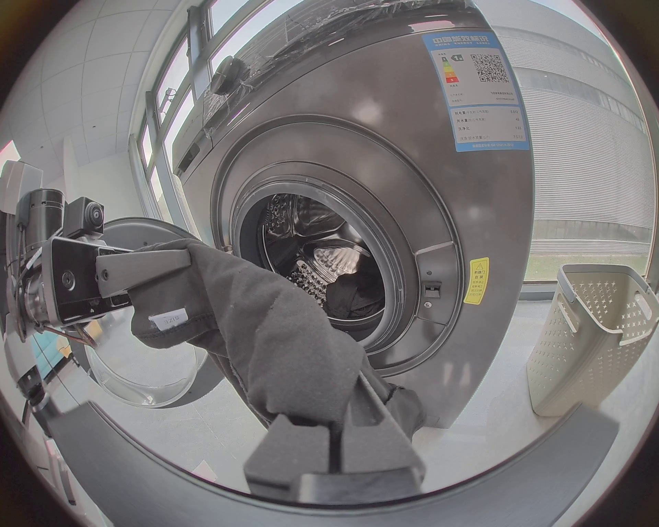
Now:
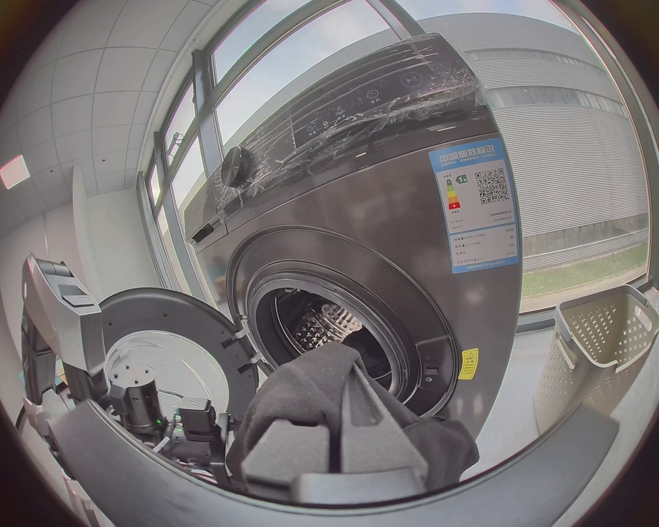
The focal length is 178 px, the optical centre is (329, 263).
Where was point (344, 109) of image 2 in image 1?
[337, 7]
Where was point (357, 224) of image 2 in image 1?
[348, 102]
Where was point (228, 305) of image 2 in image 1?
[212, 236]
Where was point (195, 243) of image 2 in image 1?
[181, 173]
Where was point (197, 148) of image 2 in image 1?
[190, 101]
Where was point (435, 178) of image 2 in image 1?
[429, 55]
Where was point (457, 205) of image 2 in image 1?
[455, 79]
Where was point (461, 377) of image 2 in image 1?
[467, 300]
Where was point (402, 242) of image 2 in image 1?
[398, 116]
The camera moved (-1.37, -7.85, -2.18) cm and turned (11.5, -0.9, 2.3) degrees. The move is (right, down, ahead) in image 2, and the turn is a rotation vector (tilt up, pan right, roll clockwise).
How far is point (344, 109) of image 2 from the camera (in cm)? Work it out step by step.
In image 1: (337, 7)
Lens distortion: too large to triangulate
Depth by eye ≈ 13.5 cm
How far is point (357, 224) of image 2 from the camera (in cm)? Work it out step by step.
In image 1: (348, 102)
Lens distortion: too large to triangulate
Depth by eye ≈ 17.6 cm
